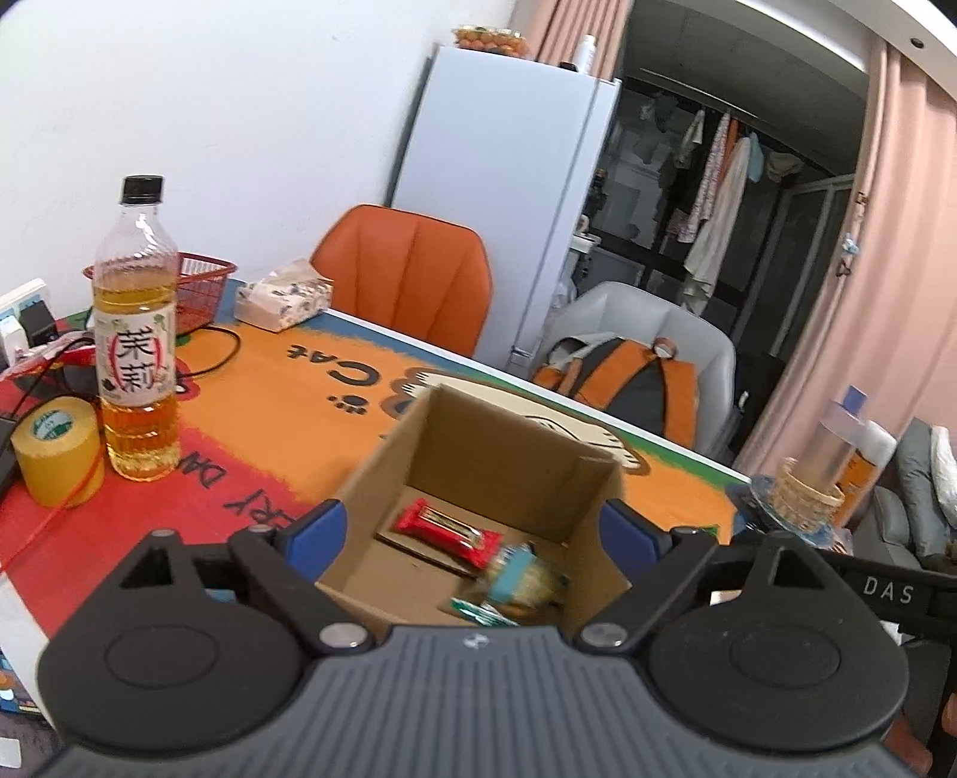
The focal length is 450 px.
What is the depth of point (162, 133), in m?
0.47
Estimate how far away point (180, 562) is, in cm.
7.2
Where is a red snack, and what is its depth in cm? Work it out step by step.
Location: (440, 530)
Edges: (403, 511), (495, 553)
Span in the image = sqrt((495 - 403)^2 + (553 - 511)^2) = 101 px
Physical span: about 7.3 cm
Depth = focal length * physical span / span in the image = 450 * 7.3 / 101 = 32.5 cm
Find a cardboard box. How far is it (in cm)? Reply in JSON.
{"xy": [486, 465], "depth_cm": 34.6}
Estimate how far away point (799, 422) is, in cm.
145.2
